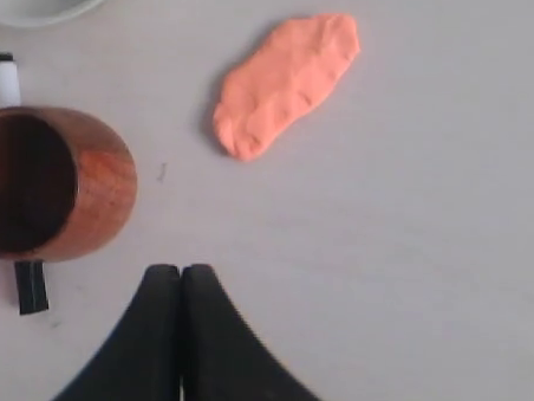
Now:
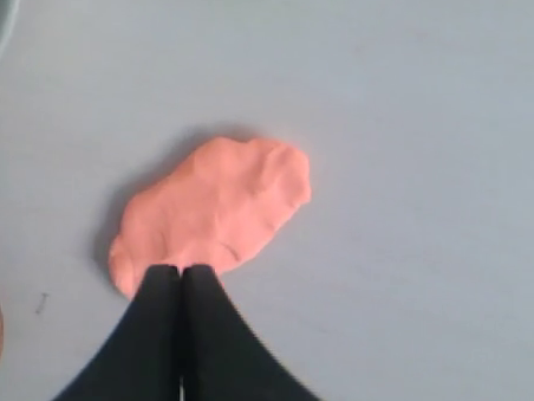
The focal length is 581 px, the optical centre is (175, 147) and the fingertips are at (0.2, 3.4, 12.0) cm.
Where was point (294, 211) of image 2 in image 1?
[350, 62]
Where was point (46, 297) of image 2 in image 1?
[165, 166]
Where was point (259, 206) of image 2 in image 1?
[322, 61]
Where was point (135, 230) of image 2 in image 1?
[231, 95]
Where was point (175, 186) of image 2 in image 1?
[259, 57]
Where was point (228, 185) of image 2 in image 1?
[298, 48]
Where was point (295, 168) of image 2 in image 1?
[346, 28]
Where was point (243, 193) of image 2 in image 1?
[310, 52]
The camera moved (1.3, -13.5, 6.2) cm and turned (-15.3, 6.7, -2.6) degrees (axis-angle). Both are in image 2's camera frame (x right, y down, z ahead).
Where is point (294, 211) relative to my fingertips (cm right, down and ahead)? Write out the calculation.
Same point in image 1: (350, 62)
Lens distortion: small
With the camera's turn undone = (350, 62) rotated by (15.3, -6.7, 2.6) degrees = (296, -95)
Shift in y = -95 - 211 = -306 px
Pixels from centre = -95 - 147 = -242 px
Depth = (focal length * move down - pixels from centre * move ahead) / shift = (581 * (-13.5) - (-242) * 6.2) / (-306) = (-7843.5 - (-1500.4)) / (-306) = -6343.1 / (-306) = 20.7 cm
Right of the camera = (x - centre x) * depth / focal length = (294 - 175) * 20.7 / 581 = 4.2 cm
Down from the camera = (y - centre y) * depth / focal length = (211 - 147) * 20.7 / 581 = 2.3 cm
Offset = (right, down, depth) - fingertips = (4.2, 2.3, 20.7) - (0.2, 3.4, 12.0) = (4.0, -1.1, 8.7) cm
Between the fingers? no
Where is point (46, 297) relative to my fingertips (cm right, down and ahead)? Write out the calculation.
Same point in image 1: (165, 166)
Lens distortion: small
With the camera's turn undone = (165, 166) rotated by (15.3, -6.7, 2.6) degrees = (98, 6)
Shift in y = 6 - 297 = -291 px
Pixels from centre = 6 - 147 = -141 px
Depth = (focal length * move down - pixels from centre * move ahead) / shift = (581 * (-13.5) - (-141) * 6.2) / (-291) = (-7843.5 - (-874.2)) / (-291) = -6969.3 / (-291) = 23.9 cm
Right of the camera = (x - centre x) * depth / focal length = (46 - 175) * 23.9 / 581 = -5.3 cm
Down from the camera = (y - centre y) * depth / focal length = (297 - 147) * 23.9 / 581 = 6.2 cm
Offset = (right, down, depth) - fingertips = (-5.3, 6.2, 23.9) - (0.2, 3.4, 12.0) = (-5.5, 2.8, 11.9) cm
Between the fingers? no
